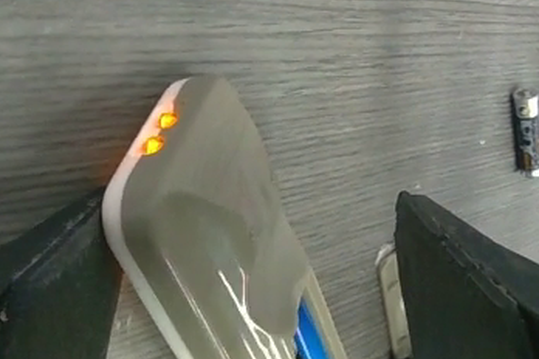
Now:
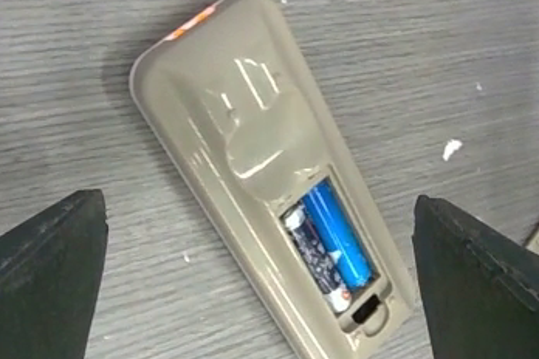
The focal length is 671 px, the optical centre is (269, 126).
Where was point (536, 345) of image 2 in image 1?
on the gripper
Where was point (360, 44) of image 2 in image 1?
[309, 142]
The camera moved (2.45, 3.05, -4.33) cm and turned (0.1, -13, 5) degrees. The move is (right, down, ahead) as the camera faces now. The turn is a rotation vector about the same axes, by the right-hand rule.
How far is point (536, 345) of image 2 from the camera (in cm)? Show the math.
In image 1: it moves with the camera, so can't triangulate
Estimated depth ~ 8.2 cm
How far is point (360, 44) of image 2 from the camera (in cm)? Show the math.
In image 1: (309, 142)
Lens distortion: small
Corrected for the turn = (309, 142) rotated by (-0.1, 13, -5) degrees = (468, 133)
Disparity in x = 468 - 360 = 108 px
Pixels from centre = 468 - 269 = 199 px
Depth = (focal length * move right - pixels from centre * move ahead) / disparity = (671 * 2.45 - 199 * (-4.33)) / 108 = (1643.95 - (-861.67)) / 108 = 2505.62 / 108 = 23.2 cm
